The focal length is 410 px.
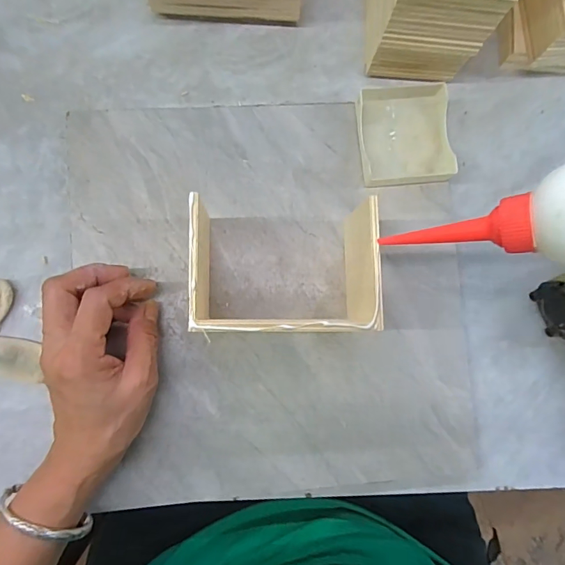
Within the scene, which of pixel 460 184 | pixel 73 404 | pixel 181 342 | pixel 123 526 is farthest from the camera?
pixel 123 526

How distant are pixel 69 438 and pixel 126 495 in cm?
7.7

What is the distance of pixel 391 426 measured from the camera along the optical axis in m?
0.322

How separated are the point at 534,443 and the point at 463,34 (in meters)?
0.319

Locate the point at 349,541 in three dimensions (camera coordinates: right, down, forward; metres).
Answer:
(0.054, 0.208, 0.334)

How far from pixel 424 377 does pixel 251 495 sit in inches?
6.37

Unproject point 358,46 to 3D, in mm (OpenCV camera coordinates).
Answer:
(64, -201, 352)

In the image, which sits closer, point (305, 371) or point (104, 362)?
point (104, 362)

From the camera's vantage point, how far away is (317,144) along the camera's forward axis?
33.4 cm

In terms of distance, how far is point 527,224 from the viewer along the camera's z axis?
0.195m

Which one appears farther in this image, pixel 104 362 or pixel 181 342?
pixel 181 342

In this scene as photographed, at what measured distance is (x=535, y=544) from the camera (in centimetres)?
102.0

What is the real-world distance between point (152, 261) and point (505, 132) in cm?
31.7

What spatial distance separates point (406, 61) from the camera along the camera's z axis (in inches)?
12.52

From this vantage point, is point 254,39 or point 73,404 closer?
point 73,404

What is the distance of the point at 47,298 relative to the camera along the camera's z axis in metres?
0.260

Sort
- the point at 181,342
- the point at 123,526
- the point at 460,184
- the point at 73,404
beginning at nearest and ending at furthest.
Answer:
the point at 73,404, the point at 181,342, the point at 460,184, the point at 123,526

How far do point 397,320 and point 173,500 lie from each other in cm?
21.6

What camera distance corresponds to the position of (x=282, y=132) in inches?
13.08

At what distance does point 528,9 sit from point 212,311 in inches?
13.82

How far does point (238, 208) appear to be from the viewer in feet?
1.076

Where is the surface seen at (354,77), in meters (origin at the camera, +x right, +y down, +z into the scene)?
(0.060, -0.173, 0.349)

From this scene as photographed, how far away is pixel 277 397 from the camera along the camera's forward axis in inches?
12.55
